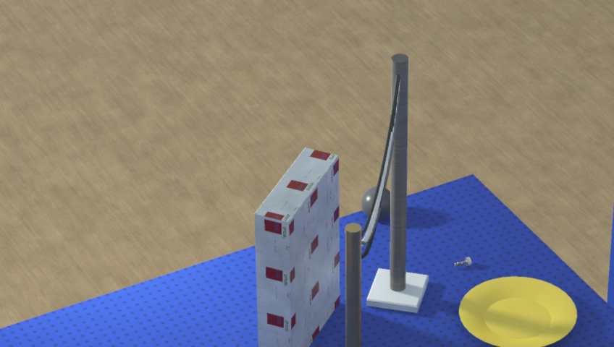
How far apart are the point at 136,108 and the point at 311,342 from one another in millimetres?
2297

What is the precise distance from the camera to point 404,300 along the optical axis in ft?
13.329

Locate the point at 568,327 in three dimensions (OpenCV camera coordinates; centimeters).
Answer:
(40.8, 24.2, 400.0)

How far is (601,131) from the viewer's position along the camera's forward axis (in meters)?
6.109

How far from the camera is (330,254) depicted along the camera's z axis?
13.087 feet

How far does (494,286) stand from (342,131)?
2.062 meters

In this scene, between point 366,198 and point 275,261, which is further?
point 366,198

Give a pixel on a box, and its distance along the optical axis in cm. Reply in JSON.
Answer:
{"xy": [298, 252], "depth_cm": 385.0}

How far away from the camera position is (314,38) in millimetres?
6471

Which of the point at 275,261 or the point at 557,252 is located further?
the point at 557,252

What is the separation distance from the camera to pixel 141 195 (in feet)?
19.417

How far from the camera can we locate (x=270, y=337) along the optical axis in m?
3.923

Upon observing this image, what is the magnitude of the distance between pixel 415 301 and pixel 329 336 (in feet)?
0.504

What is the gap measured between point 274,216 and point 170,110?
2445 mm

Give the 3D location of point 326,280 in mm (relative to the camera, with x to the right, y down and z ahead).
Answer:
(31, 168, 4001)

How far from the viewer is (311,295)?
394.9cm

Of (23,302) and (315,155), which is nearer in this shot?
(315,155)

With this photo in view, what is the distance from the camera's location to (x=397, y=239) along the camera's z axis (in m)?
4.022
